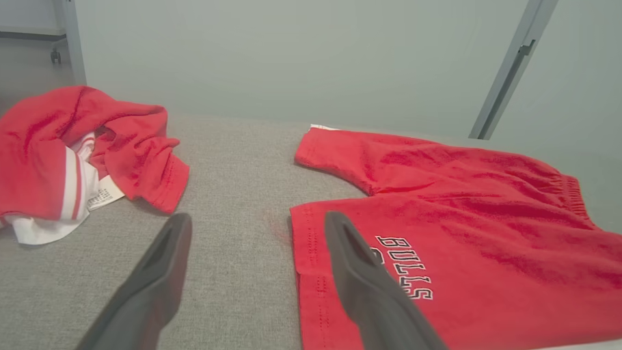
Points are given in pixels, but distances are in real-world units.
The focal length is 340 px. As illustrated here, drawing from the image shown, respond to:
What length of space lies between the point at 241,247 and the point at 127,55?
61.1 cm

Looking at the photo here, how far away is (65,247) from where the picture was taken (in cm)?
21.7

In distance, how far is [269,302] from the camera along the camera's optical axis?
220mm

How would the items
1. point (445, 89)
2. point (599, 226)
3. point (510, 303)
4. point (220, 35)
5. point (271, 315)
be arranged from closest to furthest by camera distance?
point (271, 315), point (510, 303), point (599, 226), point (220, 35), point (445, 89)

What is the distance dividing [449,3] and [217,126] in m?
0.577

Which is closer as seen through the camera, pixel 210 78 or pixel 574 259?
pixel 574 259

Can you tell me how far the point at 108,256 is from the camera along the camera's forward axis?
0.219 metres

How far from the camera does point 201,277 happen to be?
8.75 inches

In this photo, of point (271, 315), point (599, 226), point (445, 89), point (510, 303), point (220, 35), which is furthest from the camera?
point (445, 89)

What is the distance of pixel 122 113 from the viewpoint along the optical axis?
310 mm

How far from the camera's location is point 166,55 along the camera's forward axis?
675 millimetres

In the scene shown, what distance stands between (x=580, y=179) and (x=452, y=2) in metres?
0.437

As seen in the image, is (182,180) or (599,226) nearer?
(182,180)

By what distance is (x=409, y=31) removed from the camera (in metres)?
0.747

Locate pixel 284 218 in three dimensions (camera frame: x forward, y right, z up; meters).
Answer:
(0.288, -0.024, -0.037)

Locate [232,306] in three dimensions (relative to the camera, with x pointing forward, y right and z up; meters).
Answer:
(0.211, -0.051, -0.085)

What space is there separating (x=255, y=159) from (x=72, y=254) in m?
0.199

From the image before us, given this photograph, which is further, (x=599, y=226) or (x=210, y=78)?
(x=210, y=78)

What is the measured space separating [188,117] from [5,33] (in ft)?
8.337

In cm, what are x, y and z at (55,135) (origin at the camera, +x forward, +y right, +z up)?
(25.4, -21.4, 3.4)

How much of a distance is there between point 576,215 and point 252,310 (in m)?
0.298

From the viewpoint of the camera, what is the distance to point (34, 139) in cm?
24.4

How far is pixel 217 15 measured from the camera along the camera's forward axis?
25.69 inches
